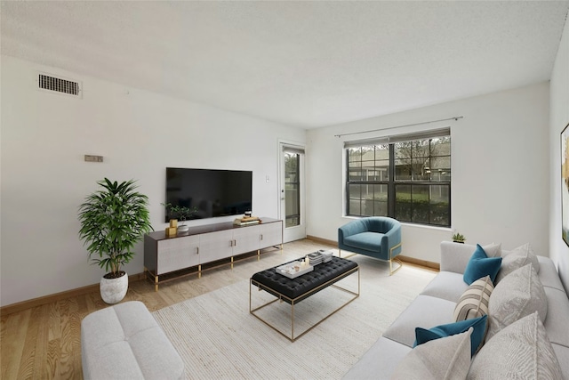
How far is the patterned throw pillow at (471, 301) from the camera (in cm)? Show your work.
Endpoints: (488, 276), (454, 321)
Physical size ~ 33.0 cm
Size in pixels = sqrt((488 - 454)**2 + (321 - 276)**2) = 56 px
Focal length ~ 240 px
Depth = focal length * physical size / size in pixels = 240 * 33.0 / 56 = 141.4 cm
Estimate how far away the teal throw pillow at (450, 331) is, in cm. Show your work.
Endpoints: (413, 346), (485, 333)
Physical size ~ 34.6 cm
Size in pixels = sqrt((485 - 413)**2 + (346 - 333)**2) = 73 px
Depth = focal length * physical size / size in pixels = 240 * 34.6 / 73 = 113.8 cm
